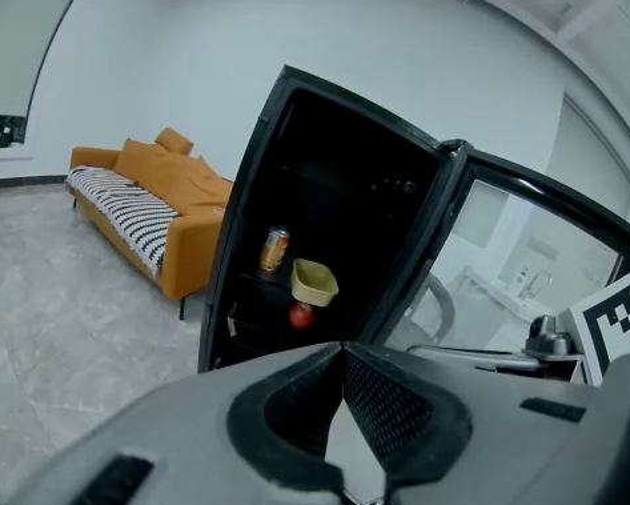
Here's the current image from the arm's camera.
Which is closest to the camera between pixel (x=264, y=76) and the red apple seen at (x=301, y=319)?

That would be the red apple seen at (x=301, y=319).

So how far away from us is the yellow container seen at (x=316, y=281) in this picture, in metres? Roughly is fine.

Looks like 0.57 m.

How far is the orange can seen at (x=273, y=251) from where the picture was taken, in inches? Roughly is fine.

Looks like 21 in.

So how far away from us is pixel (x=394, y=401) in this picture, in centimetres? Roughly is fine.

That's 7 cm.

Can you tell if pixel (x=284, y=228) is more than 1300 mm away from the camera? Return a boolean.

false

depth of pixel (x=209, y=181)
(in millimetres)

It's about 1162 mm away.

